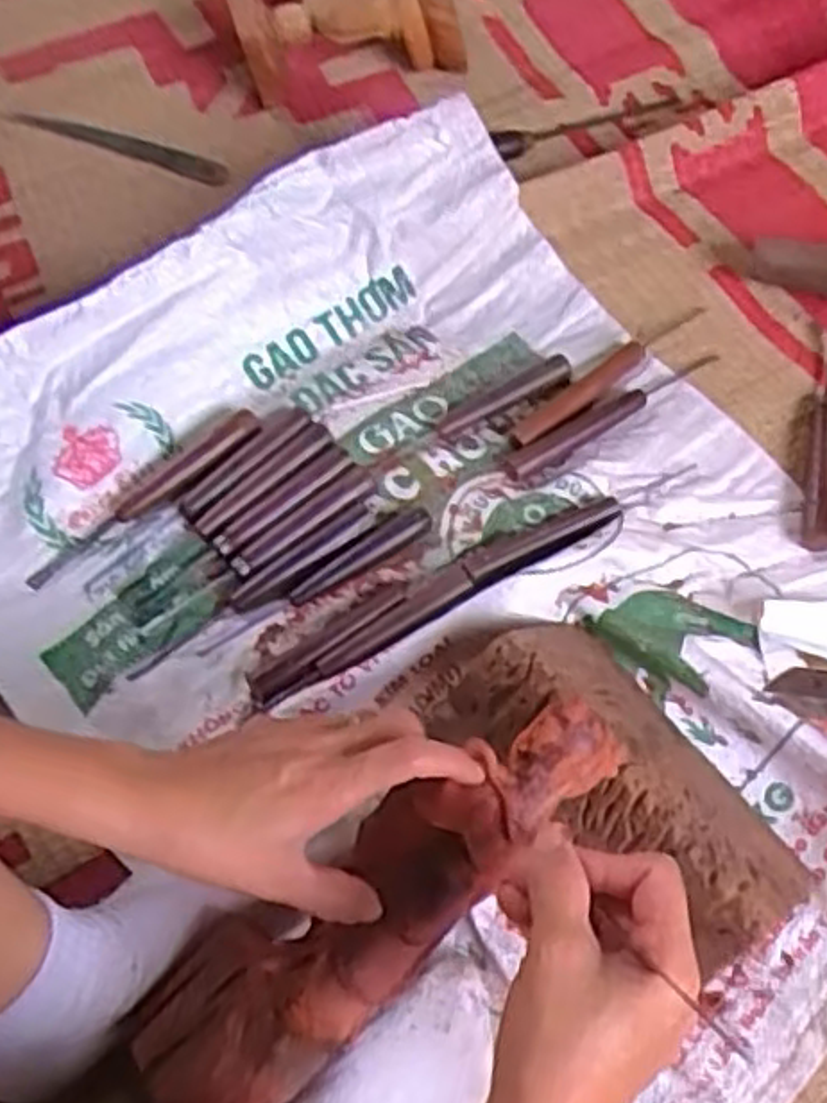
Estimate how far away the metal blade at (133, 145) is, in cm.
84.7
